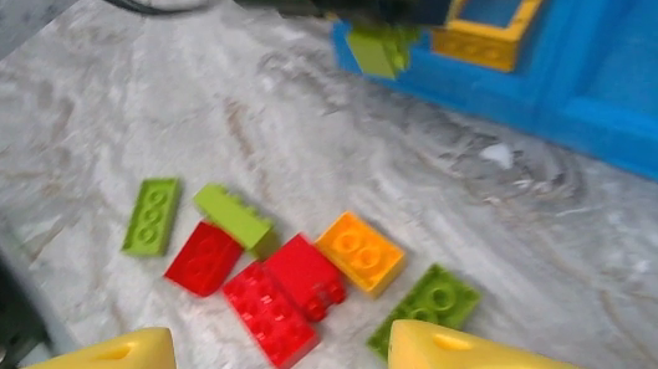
How much left-right adjustment before the fingers are lined up with the red lego at (286, 337)? [mm] 6 millimeters right.
From the wrist camera, does the lime green brick at (147, 236) show up left or right of the gripper? Left.
Side of the blue bin at (598, 32) with respect to the end effector: left or right? Right.
how far do the fingers have to go forward to get to the blue bin at (598, 32)
[mm] Roughly 199 millimeters.
